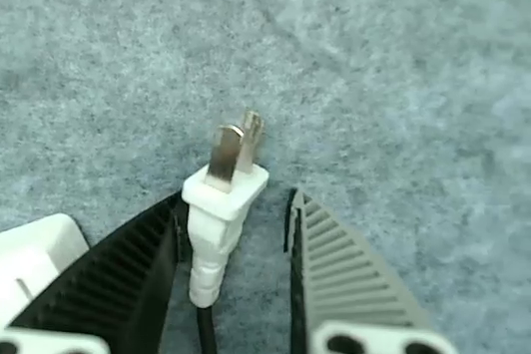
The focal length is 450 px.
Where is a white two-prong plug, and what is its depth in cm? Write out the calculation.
Position in the image: (222, 190)
Endpoints: (183, 191), (245, 218)
Size in pixels = √((245 - 183)² + (218 - 191)²) = 68 px
Physical size ≈ 1.7 cm
Distance from the camera = focal length × physical size / size in pixels = 450 × 1.7 / 68 = 11.2 cm
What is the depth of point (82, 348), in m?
0.072
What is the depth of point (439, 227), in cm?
12.3
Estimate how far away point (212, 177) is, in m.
0.107
